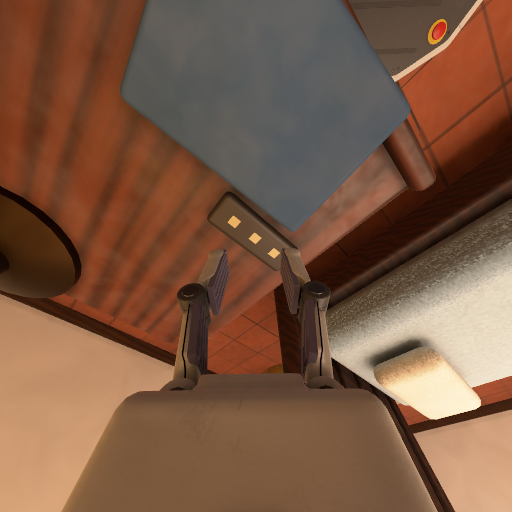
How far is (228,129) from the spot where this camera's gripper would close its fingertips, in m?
0.139

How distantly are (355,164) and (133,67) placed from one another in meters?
0.216

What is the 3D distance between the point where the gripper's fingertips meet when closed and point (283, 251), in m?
0.026

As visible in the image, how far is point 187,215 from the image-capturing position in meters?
0.246

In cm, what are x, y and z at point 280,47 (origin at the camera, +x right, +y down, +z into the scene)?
(1.9, -16.5, 14.5)

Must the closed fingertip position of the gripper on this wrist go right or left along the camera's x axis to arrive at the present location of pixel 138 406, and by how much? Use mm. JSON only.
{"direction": "left", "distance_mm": 28}

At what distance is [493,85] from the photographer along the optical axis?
76.5cm

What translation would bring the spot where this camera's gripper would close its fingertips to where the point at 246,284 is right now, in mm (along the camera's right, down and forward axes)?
(-15, 36, 173)

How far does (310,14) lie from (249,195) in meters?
0.140

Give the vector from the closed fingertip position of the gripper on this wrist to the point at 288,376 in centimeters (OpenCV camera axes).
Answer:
(1.1, 2.5, -8.0)

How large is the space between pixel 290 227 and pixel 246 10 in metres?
0.179

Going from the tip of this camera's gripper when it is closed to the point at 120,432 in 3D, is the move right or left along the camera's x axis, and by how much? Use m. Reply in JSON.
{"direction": "left", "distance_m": 0.030}

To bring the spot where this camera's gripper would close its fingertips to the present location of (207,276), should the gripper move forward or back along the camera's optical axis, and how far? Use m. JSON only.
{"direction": "back", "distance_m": 0.024}

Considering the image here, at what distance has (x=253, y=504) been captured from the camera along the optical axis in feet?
0.109

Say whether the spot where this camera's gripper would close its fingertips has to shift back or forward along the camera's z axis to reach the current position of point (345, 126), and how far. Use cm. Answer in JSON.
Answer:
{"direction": "forward", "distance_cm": 3.6}

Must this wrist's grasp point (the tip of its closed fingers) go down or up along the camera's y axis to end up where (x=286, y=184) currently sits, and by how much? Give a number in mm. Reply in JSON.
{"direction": "up", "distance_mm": 89}

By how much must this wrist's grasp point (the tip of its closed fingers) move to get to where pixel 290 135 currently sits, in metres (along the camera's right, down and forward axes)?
(0.034, -0.127, 0.040)

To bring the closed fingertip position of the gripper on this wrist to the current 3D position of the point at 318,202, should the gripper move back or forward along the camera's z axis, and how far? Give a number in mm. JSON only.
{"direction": "forward", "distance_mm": 74}

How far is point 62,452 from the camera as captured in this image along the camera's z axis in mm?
1043

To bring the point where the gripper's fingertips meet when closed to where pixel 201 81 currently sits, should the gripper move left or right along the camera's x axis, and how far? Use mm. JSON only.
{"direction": "left", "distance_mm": 45}
